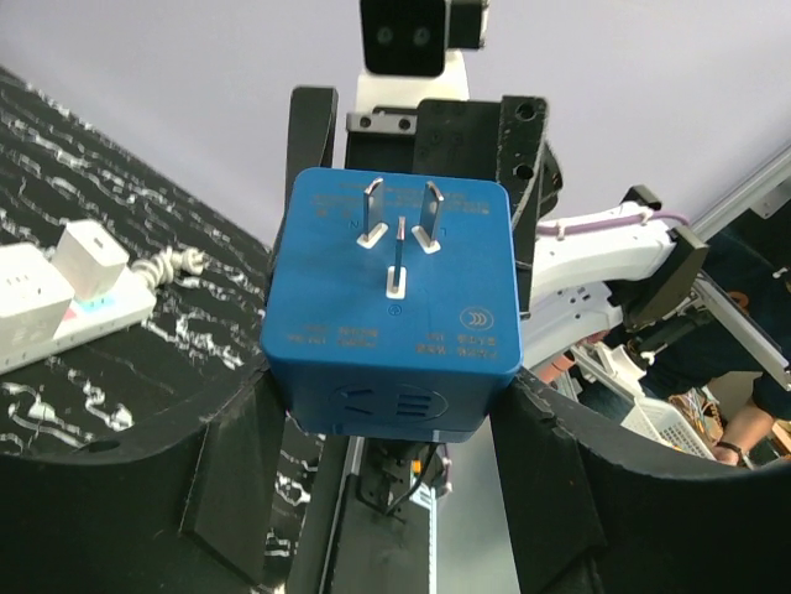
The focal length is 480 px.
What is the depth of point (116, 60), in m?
0.694
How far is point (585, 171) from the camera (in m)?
0.744
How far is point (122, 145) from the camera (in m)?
0.711
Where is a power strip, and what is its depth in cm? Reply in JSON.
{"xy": [42, 305], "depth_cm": 36.6}
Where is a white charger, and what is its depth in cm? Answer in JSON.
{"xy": [94, 255], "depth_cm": 42.9}
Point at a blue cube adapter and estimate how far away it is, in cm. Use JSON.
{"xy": [393, 297], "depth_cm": 11.4}
